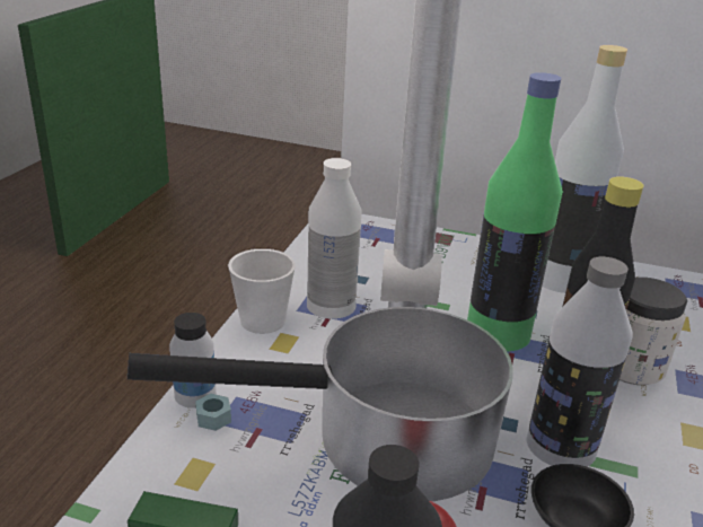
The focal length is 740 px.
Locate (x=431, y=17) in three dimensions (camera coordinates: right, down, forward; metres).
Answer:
(0.071, -0.219, 0.669)

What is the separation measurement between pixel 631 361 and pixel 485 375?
0.585ft

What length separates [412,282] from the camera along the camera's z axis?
2.486 ft

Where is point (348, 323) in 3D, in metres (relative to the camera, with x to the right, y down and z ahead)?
(-0.003, 0.058, 0.709)

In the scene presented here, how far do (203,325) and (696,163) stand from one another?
77.8 cm

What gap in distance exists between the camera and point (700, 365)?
84.1 centimetres

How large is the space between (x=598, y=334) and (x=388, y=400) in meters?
0.23

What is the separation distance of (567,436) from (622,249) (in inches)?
7.16

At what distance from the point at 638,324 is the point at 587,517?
0.736 ft

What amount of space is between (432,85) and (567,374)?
0.29m

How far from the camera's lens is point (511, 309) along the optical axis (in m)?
0.82

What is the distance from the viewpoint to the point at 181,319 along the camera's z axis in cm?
70.5

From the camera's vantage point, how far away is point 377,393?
2.492ft

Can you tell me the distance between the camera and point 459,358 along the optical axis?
74.1 cm

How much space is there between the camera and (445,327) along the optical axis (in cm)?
73.7

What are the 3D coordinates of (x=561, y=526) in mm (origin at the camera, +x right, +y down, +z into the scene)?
(176, 221, 619)

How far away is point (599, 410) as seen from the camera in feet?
2.14

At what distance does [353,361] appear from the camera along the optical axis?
740 millimetres
